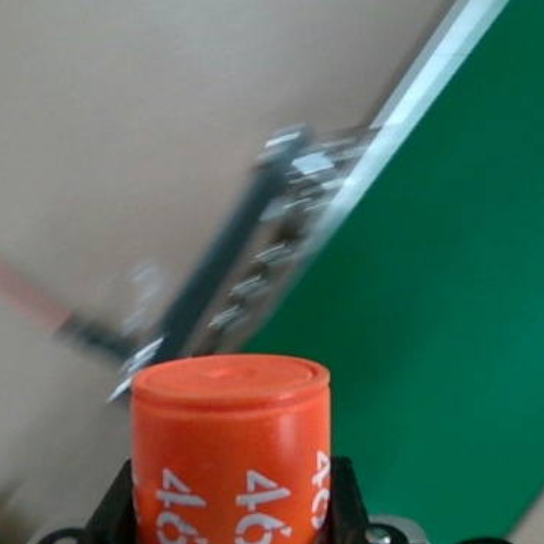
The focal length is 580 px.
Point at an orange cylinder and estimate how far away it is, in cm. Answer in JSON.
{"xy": [232, 428], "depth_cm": 10.8}
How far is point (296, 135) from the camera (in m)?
0.234
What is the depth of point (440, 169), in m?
0.213
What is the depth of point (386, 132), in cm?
20.9
